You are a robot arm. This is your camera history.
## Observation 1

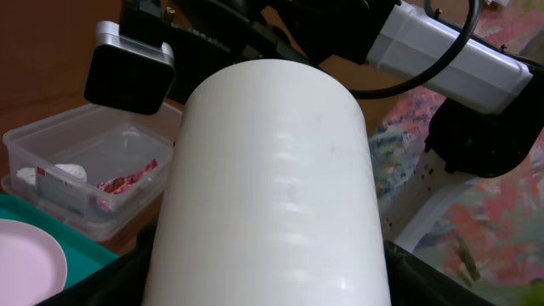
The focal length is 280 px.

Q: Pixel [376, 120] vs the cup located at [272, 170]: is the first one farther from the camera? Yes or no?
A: yes
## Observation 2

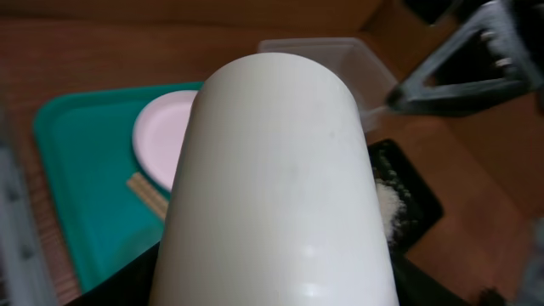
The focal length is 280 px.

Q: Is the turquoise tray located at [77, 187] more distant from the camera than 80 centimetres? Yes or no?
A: no
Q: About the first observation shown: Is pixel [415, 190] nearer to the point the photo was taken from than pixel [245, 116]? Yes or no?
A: no
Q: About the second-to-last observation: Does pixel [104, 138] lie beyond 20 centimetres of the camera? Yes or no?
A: yes
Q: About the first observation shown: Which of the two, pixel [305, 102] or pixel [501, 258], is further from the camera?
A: pixel [501, 258]
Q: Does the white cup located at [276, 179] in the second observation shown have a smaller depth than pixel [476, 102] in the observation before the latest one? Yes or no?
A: yes
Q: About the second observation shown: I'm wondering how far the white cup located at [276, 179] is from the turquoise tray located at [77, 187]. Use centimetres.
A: 32.9
